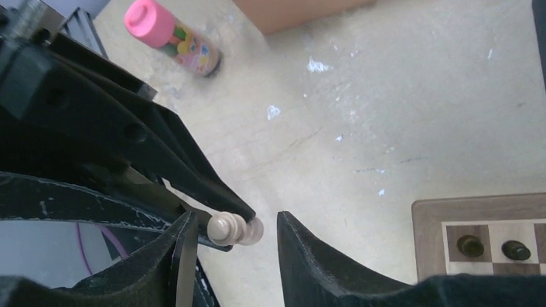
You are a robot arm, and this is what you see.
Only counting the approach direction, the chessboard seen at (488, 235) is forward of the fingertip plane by 5.5 centimetres.
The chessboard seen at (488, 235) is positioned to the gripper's right.
